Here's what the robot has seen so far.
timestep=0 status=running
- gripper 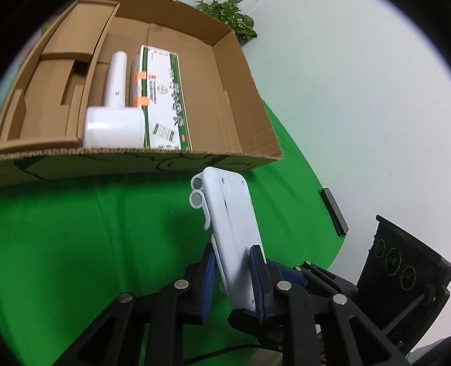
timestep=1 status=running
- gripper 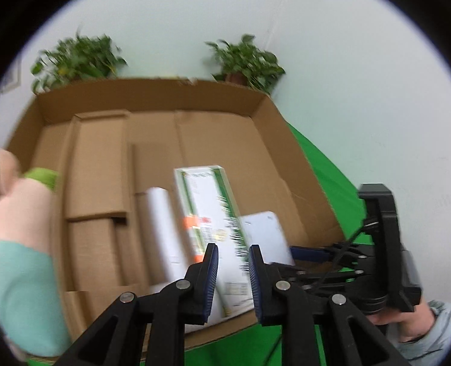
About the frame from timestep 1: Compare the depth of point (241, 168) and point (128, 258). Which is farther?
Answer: Checking point (241, 168) against point (128, 258), the farther from the camera turns out to be point (241, 168).
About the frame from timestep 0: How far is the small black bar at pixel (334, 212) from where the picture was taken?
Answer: The photo places the small black bar at pixel (334, 212) at a depth of 50.3 cm.
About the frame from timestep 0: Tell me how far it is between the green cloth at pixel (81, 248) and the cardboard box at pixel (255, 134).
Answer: The real-world distance between the green cloth at pixel (81, 248) and the cardboard box at pixel (255, 134) is approximately 29.1 cm.
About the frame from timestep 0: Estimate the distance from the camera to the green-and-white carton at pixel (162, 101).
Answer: The green-and-white carton at pixel (162, 101) has a depth from the camera of 18.9 cm.
